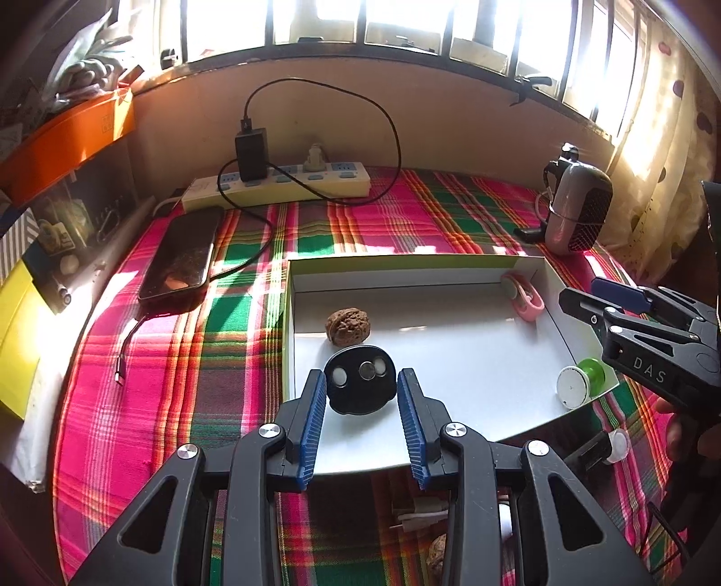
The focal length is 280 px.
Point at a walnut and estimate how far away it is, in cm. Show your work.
Pixel: (348, 327)
Endpoints: (326, 333), (369, 322)
Size in pixels = √((369 - 326)² + (333 - 322)²) = 44 px
True size ≈ 2.9 cm
Depth = focal length × true size / size in pixels = 280 × 2.9 / 44 = 18.5 cm
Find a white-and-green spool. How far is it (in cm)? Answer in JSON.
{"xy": [578, 383], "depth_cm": 14.9}
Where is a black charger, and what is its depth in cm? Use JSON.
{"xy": [252, 155], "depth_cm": 29.6}
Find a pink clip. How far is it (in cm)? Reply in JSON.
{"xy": [522, 295], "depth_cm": 21.6}
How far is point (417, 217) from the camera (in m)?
0.324
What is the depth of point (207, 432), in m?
0.142
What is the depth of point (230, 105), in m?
0.310
